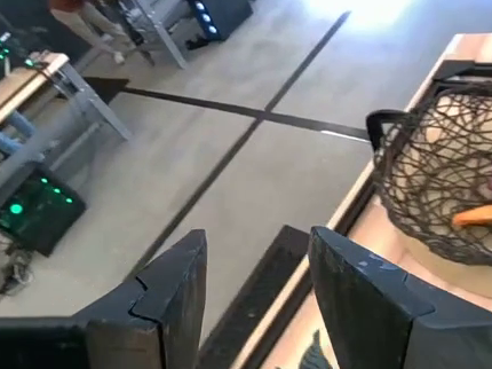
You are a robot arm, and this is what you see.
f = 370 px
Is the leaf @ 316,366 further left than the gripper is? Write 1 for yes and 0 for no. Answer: 0
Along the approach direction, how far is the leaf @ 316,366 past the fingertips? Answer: 7.6 in.
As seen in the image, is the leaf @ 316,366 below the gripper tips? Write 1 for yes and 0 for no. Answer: 1.
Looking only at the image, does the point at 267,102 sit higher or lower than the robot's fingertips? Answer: Higher.
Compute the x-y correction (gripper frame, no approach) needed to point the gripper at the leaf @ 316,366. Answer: 3.3 in right; 9.9 in down.
